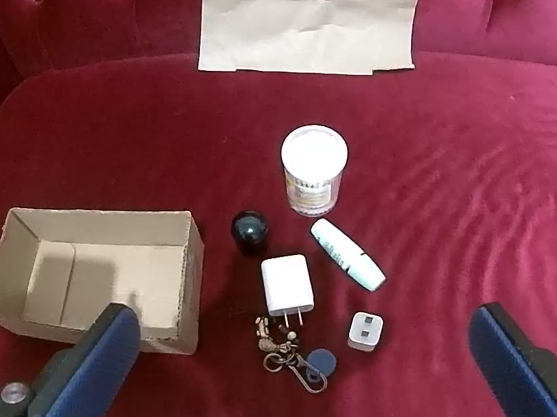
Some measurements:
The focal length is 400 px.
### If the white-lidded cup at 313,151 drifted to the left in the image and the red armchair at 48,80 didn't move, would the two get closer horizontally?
Yes.

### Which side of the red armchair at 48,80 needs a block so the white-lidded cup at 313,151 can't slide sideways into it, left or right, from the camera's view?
Right.

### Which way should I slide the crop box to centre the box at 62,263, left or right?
Left.

